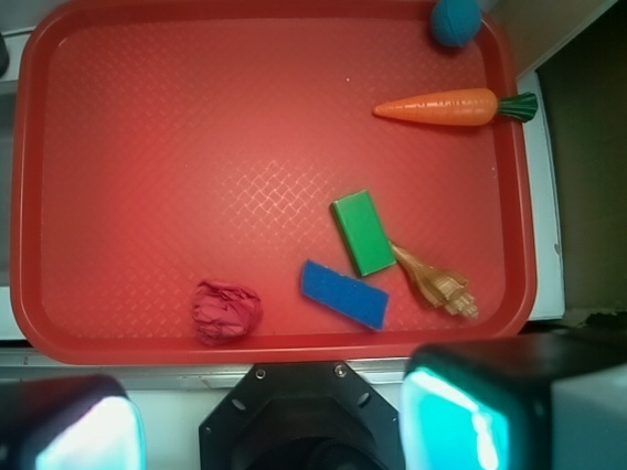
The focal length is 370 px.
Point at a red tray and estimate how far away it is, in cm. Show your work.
Position in the image: (160, 142)
Opposite edges: (13, 182), (528, 182)
Apparent span = 528 - 13 = 515 px
Physical span: about 41.7 cm
Distance = focal length * physical span / apparent span = 370 * 41.7 / 515 = 30.0 cm
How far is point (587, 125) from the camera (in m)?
0.271
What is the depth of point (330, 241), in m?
0.294
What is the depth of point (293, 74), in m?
0.303
